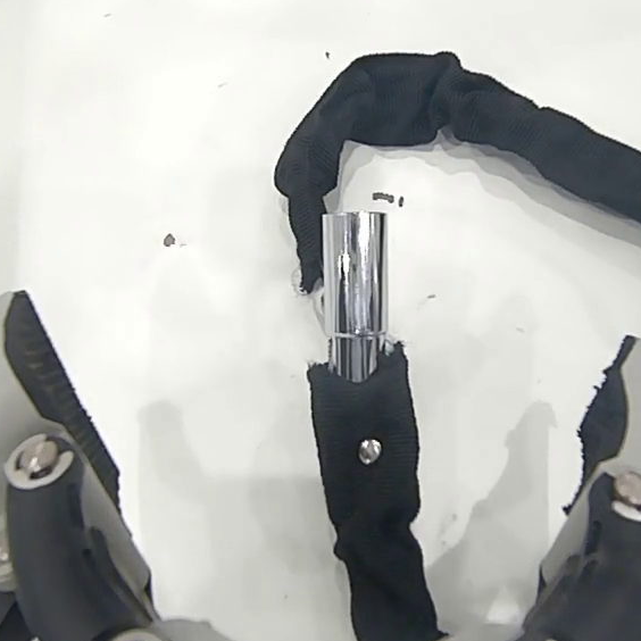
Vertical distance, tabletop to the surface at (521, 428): 0 cm
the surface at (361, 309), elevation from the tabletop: 3 cm
